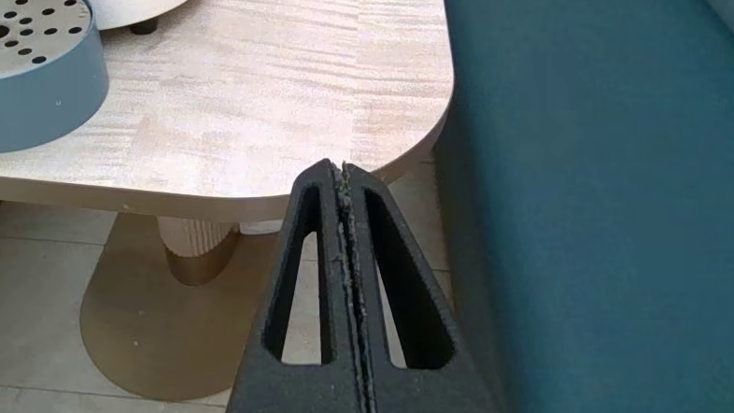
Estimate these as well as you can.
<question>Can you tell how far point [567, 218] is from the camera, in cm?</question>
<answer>Somewhere near 78.1 cm.</answer>
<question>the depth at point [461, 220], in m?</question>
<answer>About 0.934 m from the camera.</answer>
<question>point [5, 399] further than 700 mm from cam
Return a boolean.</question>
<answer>true</answer>
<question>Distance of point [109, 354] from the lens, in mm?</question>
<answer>Roughly 1000 mm.</answer>
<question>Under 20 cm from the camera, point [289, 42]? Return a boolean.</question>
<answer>false</answer>
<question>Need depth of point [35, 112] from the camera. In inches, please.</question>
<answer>Close to 12.7 in.</answer>
